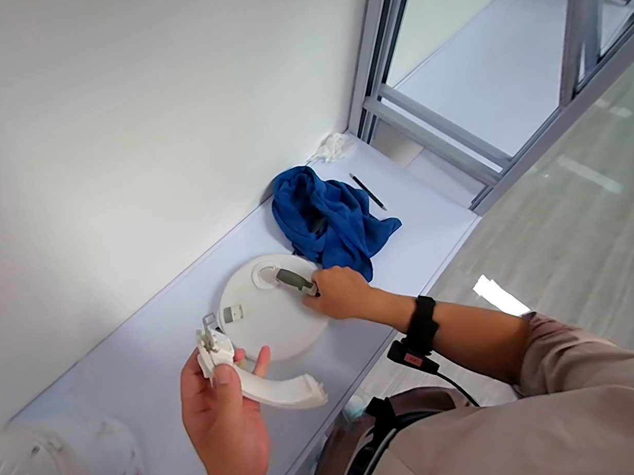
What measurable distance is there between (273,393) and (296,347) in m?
0.212

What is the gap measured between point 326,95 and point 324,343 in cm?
54.5

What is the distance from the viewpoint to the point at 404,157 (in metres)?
0.984

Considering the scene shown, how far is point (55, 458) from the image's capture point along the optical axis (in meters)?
0.347

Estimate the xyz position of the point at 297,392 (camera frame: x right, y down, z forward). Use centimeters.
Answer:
(-2.2, 18.4, 37.0)

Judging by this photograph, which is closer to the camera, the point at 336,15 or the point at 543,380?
the point at 543,380

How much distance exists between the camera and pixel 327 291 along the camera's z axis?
0.517 meters

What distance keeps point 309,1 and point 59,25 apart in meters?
0.445

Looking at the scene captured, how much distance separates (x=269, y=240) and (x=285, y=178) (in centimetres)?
15.2

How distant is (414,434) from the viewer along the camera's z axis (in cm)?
34.0

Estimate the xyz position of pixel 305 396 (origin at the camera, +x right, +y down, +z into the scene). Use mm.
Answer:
(-14, 188, 369)

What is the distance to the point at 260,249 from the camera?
2.264 feet

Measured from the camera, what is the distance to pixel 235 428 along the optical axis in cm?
28.1

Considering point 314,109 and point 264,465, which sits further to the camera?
point 314,109

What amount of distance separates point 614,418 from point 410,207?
0.651 meters

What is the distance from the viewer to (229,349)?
0.992 ft

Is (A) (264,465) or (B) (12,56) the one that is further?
(B) (12,56)

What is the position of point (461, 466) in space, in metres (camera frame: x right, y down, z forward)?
(0.123, 0.196, 0.267)

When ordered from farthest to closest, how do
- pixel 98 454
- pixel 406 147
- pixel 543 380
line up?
pixel 406 147, pixel 98 454, pixel 543 380

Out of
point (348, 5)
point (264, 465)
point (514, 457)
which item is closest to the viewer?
point (514, 457)

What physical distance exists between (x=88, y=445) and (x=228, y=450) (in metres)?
0.257

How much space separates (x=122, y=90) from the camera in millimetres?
636

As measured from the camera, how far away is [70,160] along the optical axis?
612 mm
